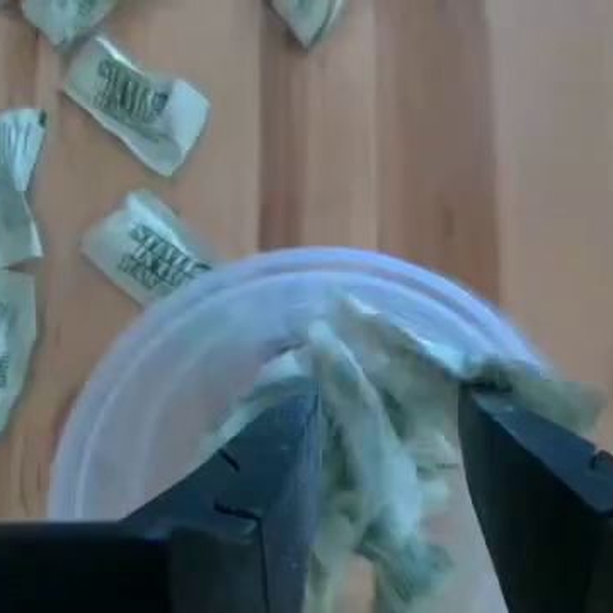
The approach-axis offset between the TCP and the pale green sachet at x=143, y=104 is 12.5 centimetres.
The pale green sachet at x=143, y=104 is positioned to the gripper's left.
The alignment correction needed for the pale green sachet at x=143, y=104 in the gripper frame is 8.6 centimetres to the left and 5.5 centimetres up.
